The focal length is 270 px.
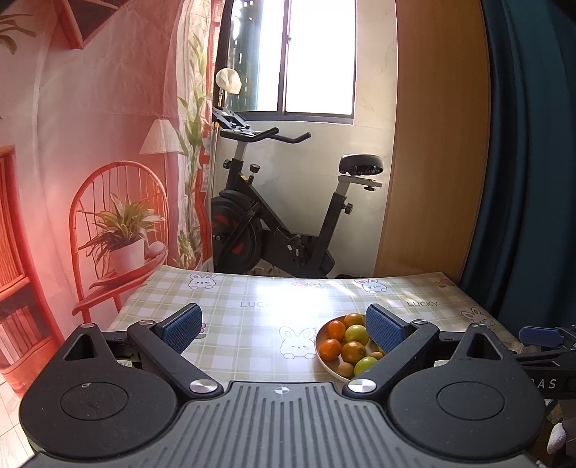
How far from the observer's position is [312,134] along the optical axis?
140.1cm

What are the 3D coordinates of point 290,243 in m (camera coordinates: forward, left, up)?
(1.181, -0.026, 0.004)

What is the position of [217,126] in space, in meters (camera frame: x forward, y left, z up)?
(1.147, 0.312, 0.549)

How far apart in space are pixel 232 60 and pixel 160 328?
198.3cm

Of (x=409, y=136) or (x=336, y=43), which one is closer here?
(x=409, y=136)

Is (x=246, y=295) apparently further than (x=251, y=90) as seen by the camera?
No

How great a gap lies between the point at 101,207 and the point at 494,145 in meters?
1.07

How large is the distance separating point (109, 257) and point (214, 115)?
83.7 cm

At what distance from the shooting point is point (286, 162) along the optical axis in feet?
4.91

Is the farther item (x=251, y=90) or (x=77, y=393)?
(x=251, y=90)

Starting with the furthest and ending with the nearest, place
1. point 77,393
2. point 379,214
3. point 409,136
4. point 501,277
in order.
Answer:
point 379,214 > point 409,136 > point 501,277 > point 77,393

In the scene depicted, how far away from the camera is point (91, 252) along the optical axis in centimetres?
54.8

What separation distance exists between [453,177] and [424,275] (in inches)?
11.78

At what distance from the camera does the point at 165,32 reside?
0.64 m

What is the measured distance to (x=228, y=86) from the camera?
3.686ft

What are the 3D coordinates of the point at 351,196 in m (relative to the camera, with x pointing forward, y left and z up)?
(1.465, -0.371, 0.269)

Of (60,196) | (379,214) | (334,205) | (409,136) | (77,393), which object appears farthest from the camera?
(379,214)

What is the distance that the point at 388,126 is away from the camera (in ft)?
3.91

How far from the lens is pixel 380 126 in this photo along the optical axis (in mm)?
1212

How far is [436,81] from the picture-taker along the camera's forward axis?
60.6 cm

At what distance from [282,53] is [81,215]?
1.58 meters

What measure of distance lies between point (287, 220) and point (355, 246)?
42.1cm

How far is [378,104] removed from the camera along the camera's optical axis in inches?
46.40
